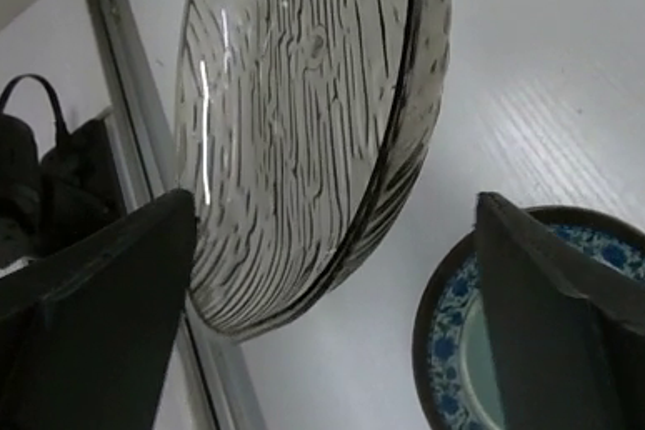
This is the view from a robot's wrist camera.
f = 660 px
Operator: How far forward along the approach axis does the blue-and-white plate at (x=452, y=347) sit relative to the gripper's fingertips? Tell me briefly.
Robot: About 5.6 centimeters along the axis.
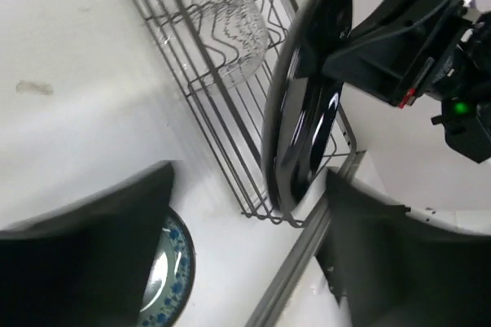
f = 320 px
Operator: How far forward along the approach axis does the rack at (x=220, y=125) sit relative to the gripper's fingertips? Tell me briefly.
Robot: About 23.8 centimeters along the axis.
